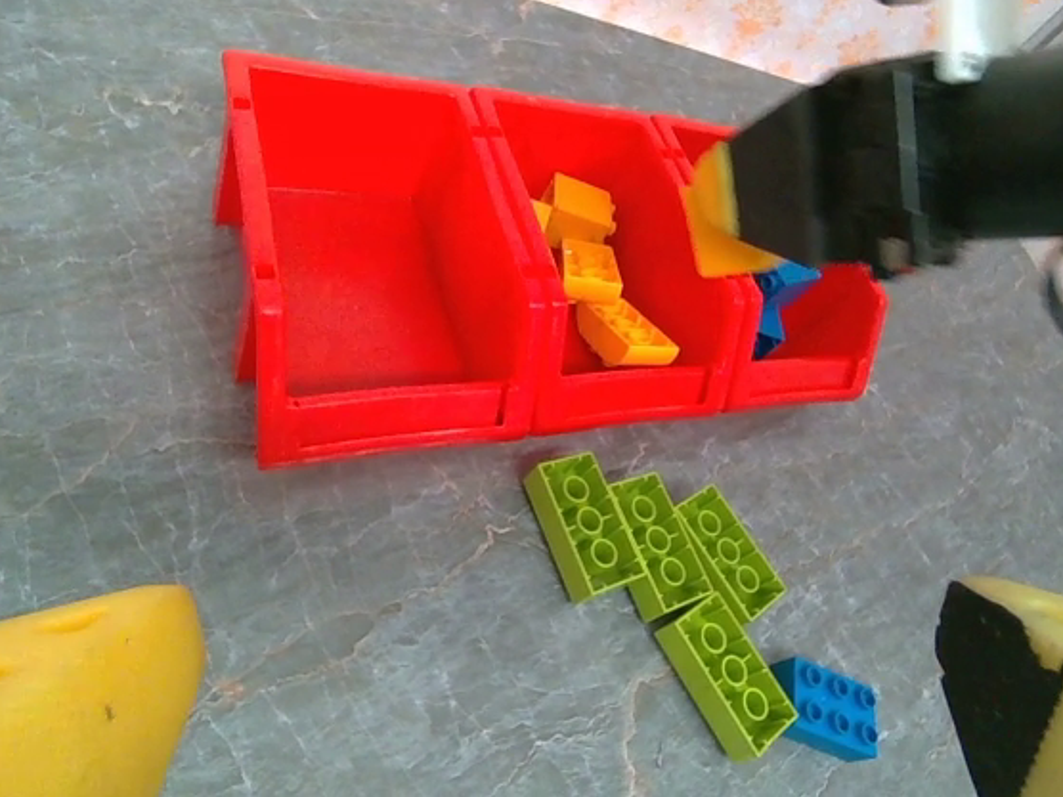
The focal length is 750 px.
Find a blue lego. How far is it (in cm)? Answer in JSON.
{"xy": [838, 708], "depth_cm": 35.2}
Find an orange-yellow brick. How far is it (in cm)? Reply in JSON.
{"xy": [616, 331], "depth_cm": 40.7}
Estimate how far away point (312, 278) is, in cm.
37.8
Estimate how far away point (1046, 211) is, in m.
0.210
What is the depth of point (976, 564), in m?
0.480
